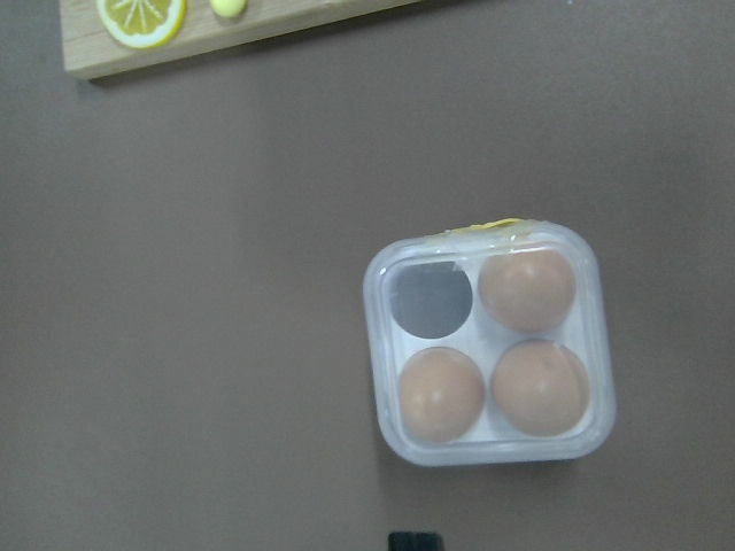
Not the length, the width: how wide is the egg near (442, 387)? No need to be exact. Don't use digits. Four centimetres.
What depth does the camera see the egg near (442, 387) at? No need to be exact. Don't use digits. Twenty-four centimetres.
